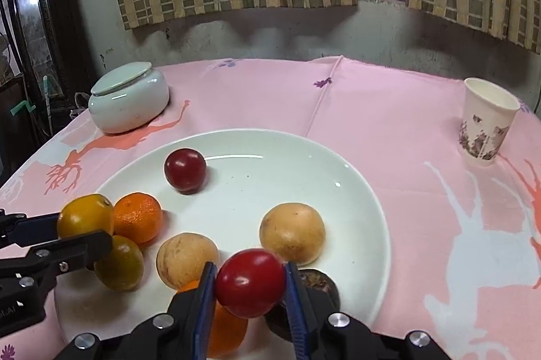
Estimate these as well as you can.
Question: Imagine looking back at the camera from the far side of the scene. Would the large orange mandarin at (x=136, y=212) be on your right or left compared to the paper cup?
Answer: Right

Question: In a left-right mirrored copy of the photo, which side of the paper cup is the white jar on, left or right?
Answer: Right

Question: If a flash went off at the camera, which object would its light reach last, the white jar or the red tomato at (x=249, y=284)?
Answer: The white jar

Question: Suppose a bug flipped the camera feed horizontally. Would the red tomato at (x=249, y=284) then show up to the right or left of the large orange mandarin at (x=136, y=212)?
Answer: Left

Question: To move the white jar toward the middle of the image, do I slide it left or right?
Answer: Right

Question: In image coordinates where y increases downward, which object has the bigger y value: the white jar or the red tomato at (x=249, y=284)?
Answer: The red tomato

